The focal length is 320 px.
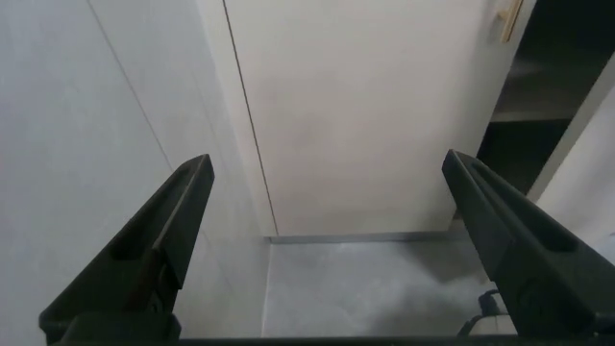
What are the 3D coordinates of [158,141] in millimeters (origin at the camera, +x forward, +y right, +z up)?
(268, -126, 29)

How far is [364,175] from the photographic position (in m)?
0.593

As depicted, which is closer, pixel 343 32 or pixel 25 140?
pixel 25 140

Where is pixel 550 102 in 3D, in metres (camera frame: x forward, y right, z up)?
(0.591, 0.463, 0.140)

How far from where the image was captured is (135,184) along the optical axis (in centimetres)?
23.4

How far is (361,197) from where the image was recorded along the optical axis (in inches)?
25.08

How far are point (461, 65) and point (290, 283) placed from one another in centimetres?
57.8

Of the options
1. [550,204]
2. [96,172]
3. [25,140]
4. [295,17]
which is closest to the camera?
[25,140]

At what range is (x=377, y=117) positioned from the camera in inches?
19.79

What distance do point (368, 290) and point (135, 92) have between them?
65.9 centimetres

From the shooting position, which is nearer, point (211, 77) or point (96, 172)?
point (96, 172)

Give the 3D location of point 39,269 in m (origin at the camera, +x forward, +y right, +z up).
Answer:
(0.163, -0.139, -0.049)

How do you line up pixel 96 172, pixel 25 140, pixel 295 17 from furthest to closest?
pixel 295 17 > pixel 96 172 > pixel 25 140

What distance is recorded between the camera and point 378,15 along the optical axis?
0.394m

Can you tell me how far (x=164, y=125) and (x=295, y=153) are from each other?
29.4 centimetres

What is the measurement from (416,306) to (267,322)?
336mm

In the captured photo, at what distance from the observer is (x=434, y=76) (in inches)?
17.86

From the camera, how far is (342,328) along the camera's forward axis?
68.1 centimetres

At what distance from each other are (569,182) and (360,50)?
520 millimetres

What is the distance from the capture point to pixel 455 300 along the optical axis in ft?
2.334

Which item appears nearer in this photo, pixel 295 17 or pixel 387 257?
pixel 295 17

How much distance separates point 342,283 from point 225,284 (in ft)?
1.211

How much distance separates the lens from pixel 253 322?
0.611m
